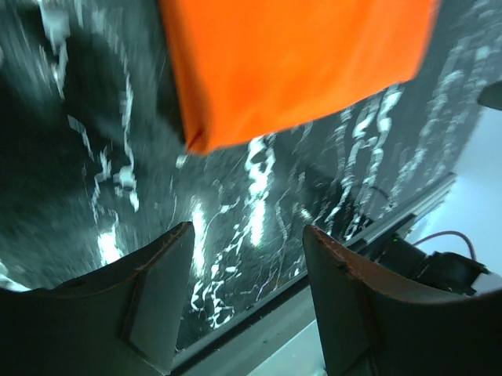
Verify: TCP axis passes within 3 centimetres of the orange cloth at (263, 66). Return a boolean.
false
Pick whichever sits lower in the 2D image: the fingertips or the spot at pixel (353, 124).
the fingertips
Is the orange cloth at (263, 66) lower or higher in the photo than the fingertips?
higher
